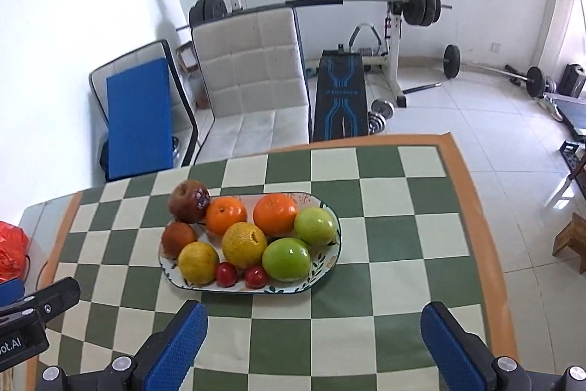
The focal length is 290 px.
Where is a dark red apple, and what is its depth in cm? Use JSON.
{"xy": [189, 201], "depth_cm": 38.5}
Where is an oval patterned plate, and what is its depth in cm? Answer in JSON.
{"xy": [327, 265], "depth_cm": 37.2}
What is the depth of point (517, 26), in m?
1.503
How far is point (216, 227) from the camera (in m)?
0.393
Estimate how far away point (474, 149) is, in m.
1.479
